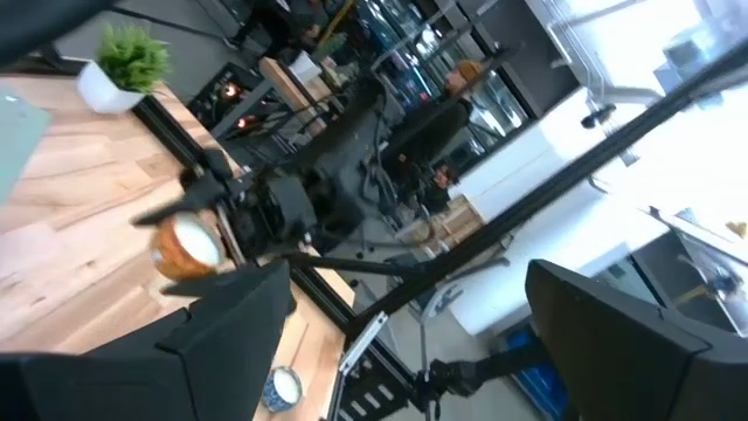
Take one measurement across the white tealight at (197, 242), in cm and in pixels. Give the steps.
Real span: about 5.6 cm
Opposite edges: (178, 217), (214, 265)
Span in pixels = sqrt((214 - 178)^2 + (265 - 217)^2) = 60 px
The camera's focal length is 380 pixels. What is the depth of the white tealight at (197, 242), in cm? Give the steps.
Distance from the camera = focal length * real span / span in pixels = 380 * 5.6 / 60 = 35.5 cm
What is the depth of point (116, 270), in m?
0.472
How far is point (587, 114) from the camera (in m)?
3.210
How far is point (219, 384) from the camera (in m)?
0.070
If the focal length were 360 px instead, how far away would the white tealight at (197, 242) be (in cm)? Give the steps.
Distance from the camera = focal length * real span / span in pixels = 360 * 5.6 / 60 = 33.6 cm
